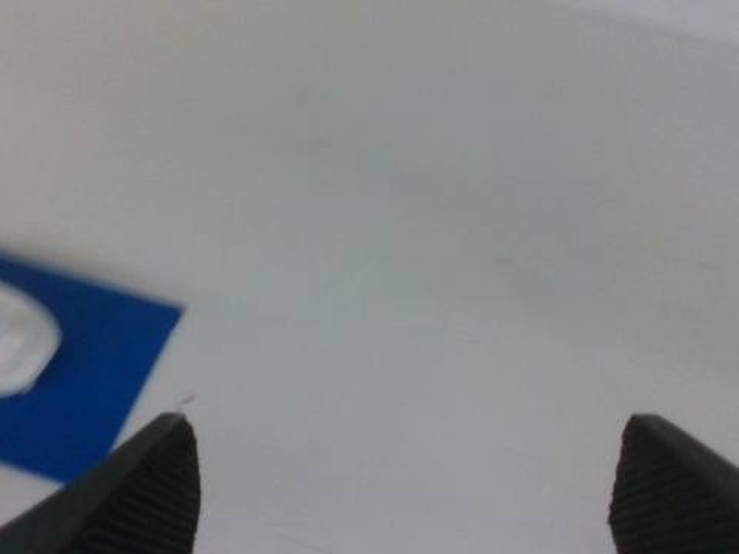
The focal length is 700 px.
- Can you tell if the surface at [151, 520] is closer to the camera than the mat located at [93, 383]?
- Yes
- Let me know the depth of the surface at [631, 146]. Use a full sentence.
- The range from the camera to the surface at [631, 146] is 47.3 cm.
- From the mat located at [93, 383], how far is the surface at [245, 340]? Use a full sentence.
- The mat located at [93, 383] and the surface at [245, 340] sit about 8.2 cm from each other.
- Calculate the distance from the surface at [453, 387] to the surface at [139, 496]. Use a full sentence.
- The real-world distance between the surface at [453, 387] and the surface at [139, 496] is approximately 29.4 cm.
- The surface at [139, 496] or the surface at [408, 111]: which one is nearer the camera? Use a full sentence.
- When the surface at [139, 496] and the surface at [408, 111] are compared by distance to the camera, the closer is the surface at [139, 496].
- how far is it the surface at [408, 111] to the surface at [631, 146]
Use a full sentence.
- From the surface at [408, 111] to the surface at [631, 146] it is 15.3 cm.
